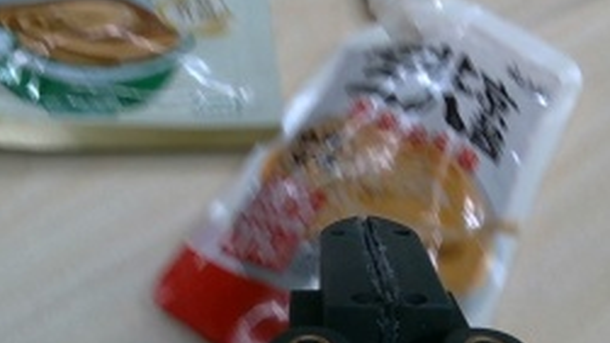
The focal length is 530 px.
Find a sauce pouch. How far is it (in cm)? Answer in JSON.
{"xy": [424, 122], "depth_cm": 17.5}
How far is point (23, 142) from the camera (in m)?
0.168
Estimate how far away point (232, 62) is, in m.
0.197
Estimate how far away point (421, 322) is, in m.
0.079
